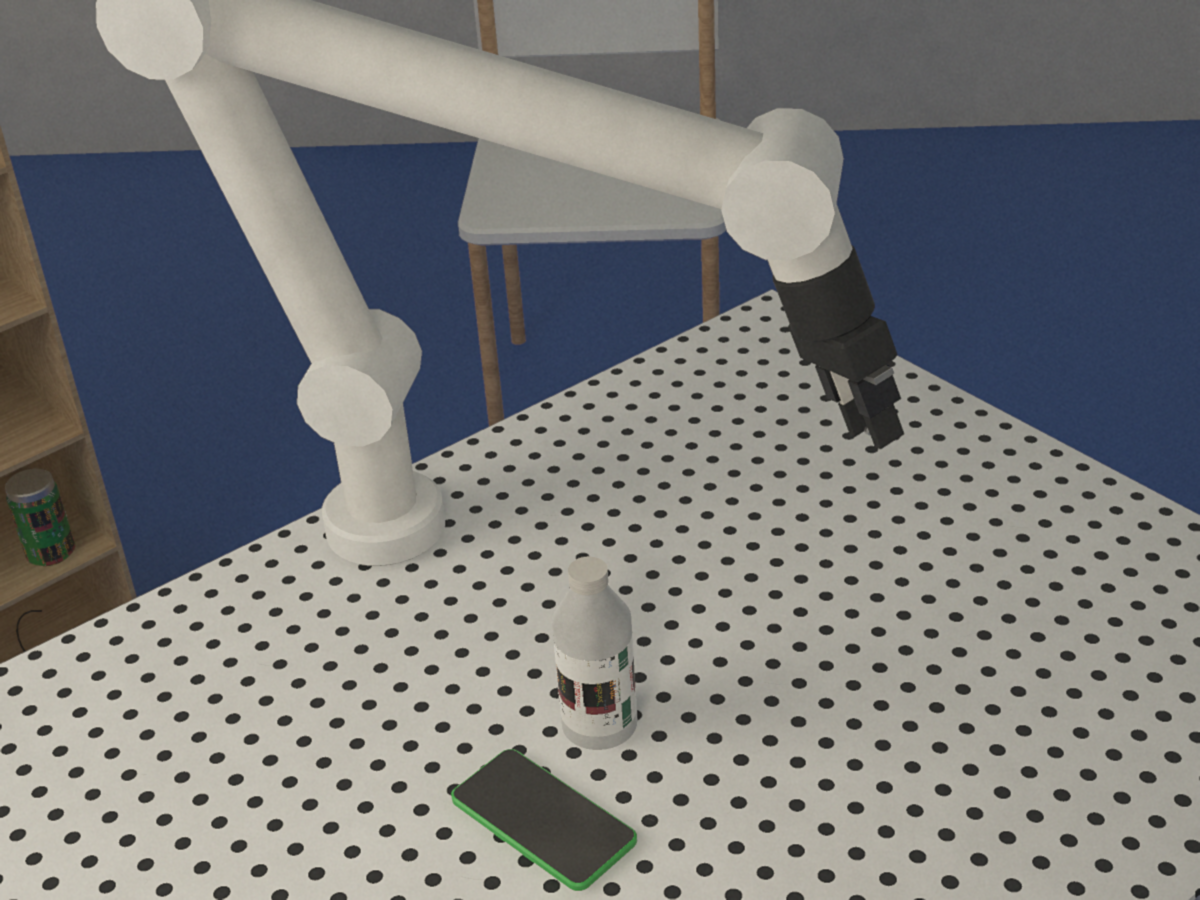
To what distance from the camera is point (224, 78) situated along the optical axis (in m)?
1.289

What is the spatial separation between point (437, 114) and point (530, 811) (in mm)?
538

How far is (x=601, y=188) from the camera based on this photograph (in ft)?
9.056

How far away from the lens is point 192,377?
321.3cm

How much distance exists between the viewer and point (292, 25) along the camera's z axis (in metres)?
1.253

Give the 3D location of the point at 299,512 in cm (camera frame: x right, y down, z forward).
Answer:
(-51.7, 10.7, 284.2)

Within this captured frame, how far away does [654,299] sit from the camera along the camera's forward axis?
11.010 feet

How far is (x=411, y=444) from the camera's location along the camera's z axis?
9.805 ft

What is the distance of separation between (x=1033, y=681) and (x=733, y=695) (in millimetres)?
246

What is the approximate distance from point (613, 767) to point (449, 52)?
569mm

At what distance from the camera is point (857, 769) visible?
4.223 ft

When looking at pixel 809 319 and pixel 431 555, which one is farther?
pixel 431 555

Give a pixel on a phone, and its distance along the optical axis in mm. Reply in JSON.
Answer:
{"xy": [544, 819], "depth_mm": 1253}

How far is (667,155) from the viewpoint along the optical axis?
1.259 meters

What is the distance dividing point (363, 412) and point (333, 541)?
6.26 inches

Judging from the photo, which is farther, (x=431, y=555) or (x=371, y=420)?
(x=431, y=555)

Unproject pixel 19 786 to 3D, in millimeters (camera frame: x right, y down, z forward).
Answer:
(-464, 269, 1322)

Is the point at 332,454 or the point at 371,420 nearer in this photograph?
the point at 371,420
